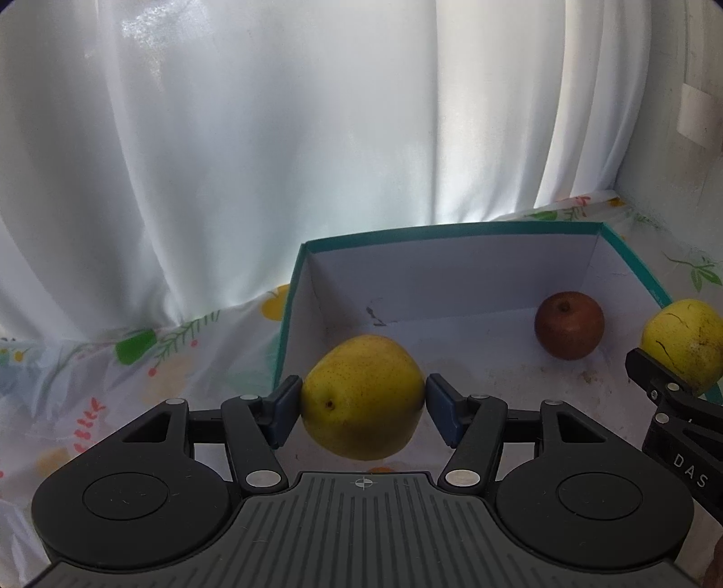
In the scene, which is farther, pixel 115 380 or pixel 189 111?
pixel 115 380

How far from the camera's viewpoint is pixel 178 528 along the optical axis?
42 mm

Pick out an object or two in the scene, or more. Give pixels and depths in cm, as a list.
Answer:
- teal-rimmed white box [452, 231]: 26.9 cm
- yellow pear [361, 389]: 11.8 cm
- brown-red fruit [568, 324]: 25.1 cm

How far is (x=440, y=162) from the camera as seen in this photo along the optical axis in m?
0.352

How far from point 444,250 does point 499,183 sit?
19.7 centimetres

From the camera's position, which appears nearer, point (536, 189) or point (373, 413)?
point (373, 413)

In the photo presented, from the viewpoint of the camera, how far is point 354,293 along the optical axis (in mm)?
308

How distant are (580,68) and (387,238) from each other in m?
0.356

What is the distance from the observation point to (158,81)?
0.187 m

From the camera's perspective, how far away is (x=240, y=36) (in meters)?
0.195

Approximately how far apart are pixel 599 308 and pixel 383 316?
0.691 feet

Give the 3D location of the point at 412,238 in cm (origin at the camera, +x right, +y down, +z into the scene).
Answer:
(4.2, -4.9, 27.2)

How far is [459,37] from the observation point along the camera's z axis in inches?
9.72

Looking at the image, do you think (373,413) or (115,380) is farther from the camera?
(115,380)

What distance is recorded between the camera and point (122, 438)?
0.214 feet

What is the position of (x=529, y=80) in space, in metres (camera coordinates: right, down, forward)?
(0.195, -0.251, 0.294)

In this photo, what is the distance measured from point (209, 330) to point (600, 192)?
0.649m

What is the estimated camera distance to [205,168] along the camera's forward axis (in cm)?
26.0
